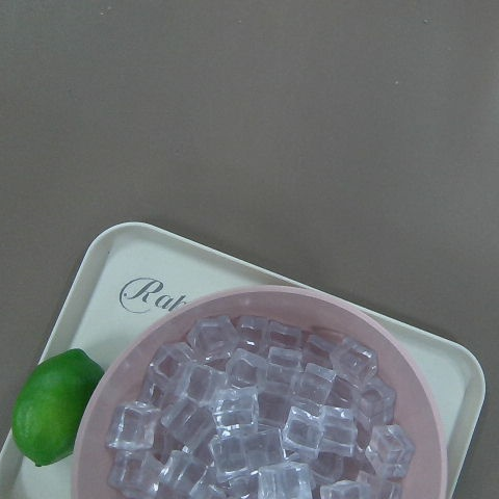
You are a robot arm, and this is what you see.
Estimate how far from the lens the bowl located at (x=312, y=311) is. Tell me briefly.
=> 296 millimeters.
Is the ice located at (x=134, y=420)'s width bigger than 12 millimeters? Return a boolean.
=> True
the depth at the ice located at (x=134, y=420)? Tell me briefly.
=> Somewhere near 281 millimeters.
